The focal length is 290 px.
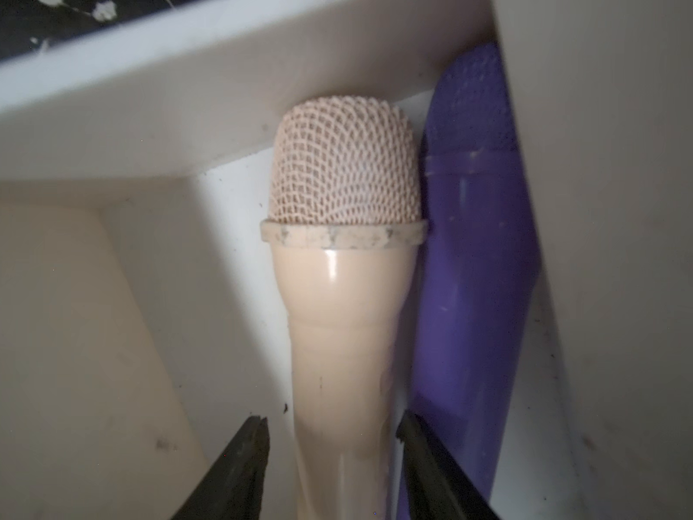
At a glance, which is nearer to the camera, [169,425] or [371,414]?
[371,414]

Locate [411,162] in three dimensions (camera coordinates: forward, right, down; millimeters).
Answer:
(81, 18, -25)

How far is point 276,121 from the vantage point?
0.295 feet

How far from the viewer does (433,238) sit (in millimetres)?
90

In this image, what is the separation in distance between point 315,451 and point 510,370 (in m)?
0.064

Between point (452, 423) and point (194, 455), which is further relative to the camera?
point (194, 455)

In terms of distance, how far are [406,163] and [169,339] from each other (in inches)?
4.37

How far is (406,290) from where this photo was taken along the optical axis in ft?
0.273

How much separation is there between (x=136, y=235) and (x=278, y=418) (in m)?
0.093

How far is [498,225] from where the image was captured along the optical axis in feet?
0.265

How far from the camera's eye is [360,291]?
75 mm

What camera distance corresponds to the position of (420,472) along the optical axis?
71mm

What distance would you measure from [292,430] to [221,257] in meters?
0.080

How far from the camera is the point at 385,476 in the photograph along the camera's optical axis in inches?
3.70

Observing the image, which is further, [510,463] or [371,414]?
[510,463]

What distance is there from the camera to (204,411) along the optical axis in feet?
0.405

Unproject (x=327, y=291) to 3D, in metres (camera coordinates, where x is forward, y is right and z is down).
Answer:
(0.074, -0.005, 0.008)
